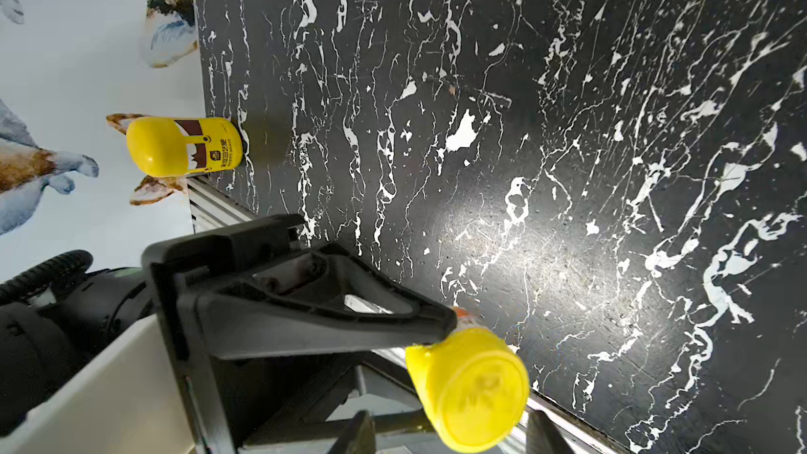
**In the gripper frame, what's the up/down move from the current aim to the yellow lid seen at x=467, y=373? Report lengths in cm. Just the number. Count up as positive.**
1.3

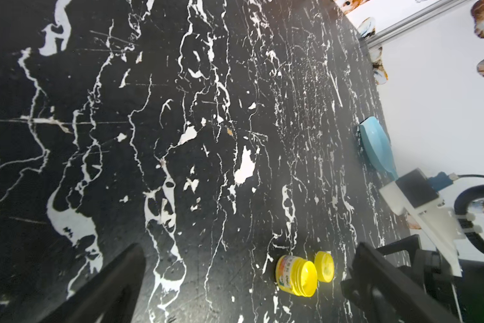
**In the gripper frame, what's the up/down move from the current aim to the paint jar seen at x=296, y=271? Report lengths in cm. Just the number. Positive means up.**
-12.6

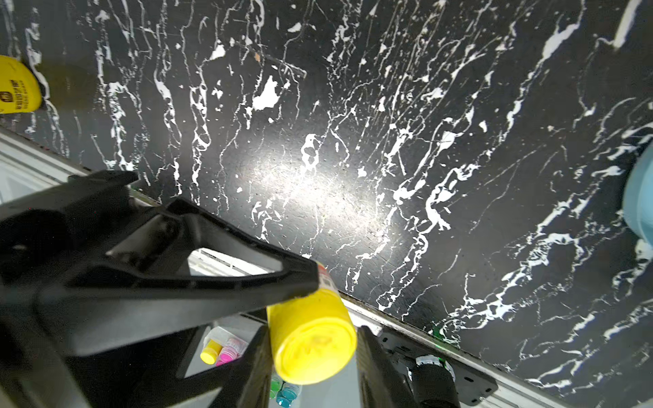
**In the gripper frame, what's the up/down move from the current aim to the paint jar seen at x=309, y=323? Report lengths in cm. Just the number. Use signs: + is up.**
1.8

